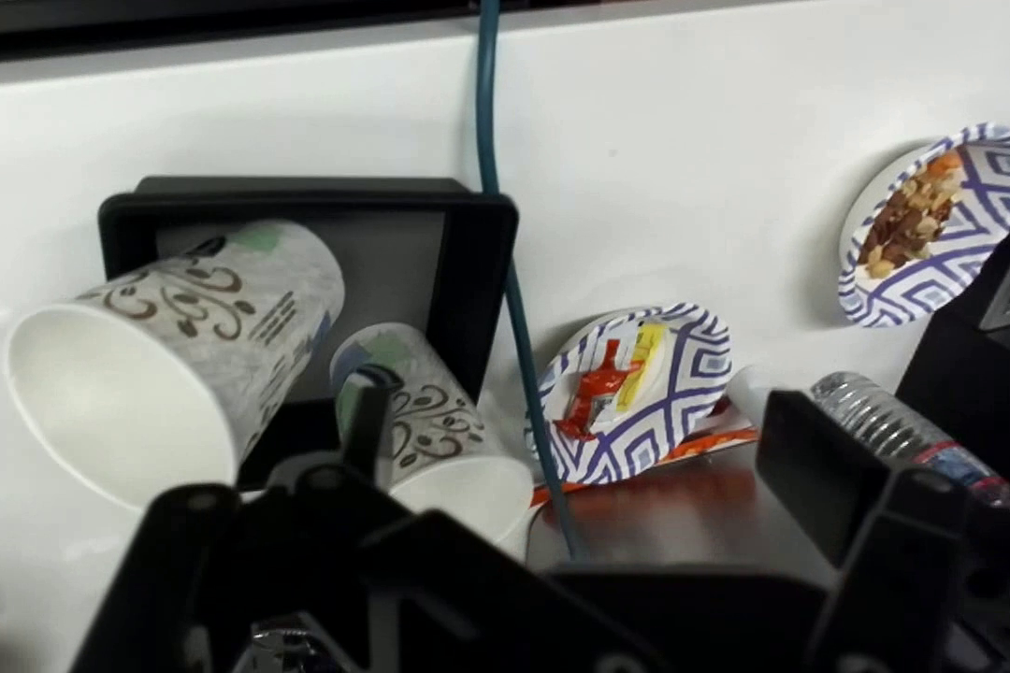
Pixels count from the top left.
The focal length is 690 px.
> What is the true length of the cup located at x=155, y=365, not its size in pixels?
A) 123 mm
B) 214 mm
A
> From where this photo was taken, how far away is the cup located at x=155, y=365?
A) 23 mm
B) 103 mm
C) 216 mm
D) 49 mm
C
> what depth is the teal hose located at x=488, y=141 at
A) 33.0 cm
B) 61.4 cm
A
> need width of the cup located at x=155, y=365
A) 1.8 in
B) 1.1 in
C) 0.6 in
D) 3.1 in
D
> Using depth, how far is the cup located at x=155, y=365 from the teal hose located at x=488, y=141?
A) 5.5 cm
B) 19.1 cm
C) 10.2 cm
B
